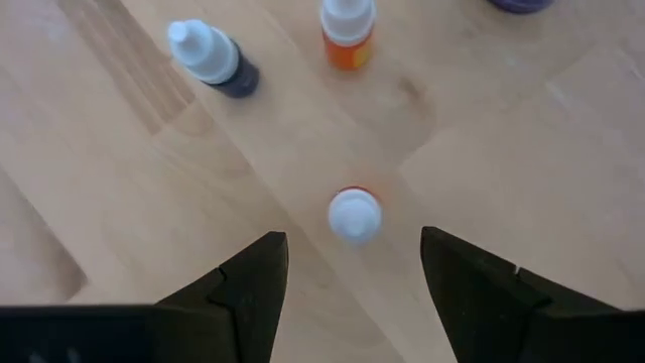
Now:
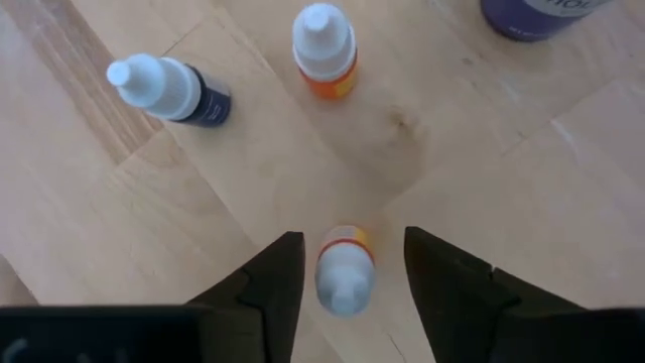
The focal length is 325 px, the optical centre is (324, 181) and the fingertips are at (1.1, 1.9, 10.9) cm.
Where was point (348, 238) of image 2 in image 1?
[361, 187]
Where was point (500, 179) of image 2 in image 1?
[501, 137]
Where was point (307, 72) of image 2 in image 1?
[332, 35]
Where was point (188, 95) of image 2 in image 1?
[229, 58]
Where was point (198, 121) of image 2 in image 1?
[232, 88]
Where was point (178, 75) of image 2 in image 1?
[222, 39]
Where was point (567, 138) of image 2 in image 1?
[561, 99]
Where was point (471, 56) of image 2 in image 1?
[471, 29]
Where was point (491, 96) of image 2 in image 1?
[490, 63]
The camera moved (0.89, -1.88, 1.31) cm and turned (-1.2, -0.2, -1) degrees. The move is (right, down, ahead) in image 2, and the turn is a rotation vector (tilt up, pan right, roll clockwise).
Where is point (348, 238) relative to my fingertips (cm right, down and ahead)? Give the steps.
Same point in image 1: (361, 187)
Lens distortion: small
Corrected for the turn = (361, 187) rotated by (1.2, 0.2, 1) degrees = (362, 181)
Disparity in y = 181 − 238 = -57 px
Pixels from centre = 181 − 181 = 0 px
Depth = (focal length × move down − pixels from centre × move ahead) ÷ disparity = (325 × (-1.88) − 0 × 1.31) ÷ (-57) = (-611 − 0) ÷ (-57) = -611 ÷ (-57) = 10.7 cm
Right of the camera = (x − centre x) × depth ÷ focal length = (348 − 324) × 10.7 ÷ 325 = 0.8 cm
Down from the camera = (y − centre y) × depth ÷ focal length = (238 − 181) × 10.7 ÷ 325 = 1.9 cm
Offset = (right, down, depth) − fingertips = (0.8, 1.9, 10.7) − (1.1, 1.9, 10.9) = (-0.3, 0.0, -0.2) cm
Between the fingers? yes
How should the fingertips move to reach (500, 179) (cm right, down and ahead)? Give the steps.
Same point in image 1: (501, 137)
Lens distortion: small
Corrected for the turn = (501, 137) rotated by (1.2, 0.2, 1) degrees = (504, 133)
Disparity in y = 133 − 179 = -46 px
Pixels from centre = 133 − 181 = -48 px
Depth = (focal length × move down − pixels from centre × move ahead) ÷ disparity = (325 × (-1.88) − (-48) × 1.31) ÷ (-46) = (-611 − (-62.88)) ÷ (-46) = -548.12 ÷ (-46) = 11.9 cm
Right of the camera = (x − centre x) × depth ÷ focal length = (500 − 324) × 11.9 ÷ 325 = 6.4 cm
Down from the camera = (y − centre y) × depth ÷ focal length = (179 − 181) × 11.9 ÷ 325 = -0.1 cm
Offset = (right, down, depth) − fingertips = (6.4, -0.1, 11.9) − (1.1, 1.9, 10.9) = (5.3, -2.0, 1.0) cm
Between the fingers? no
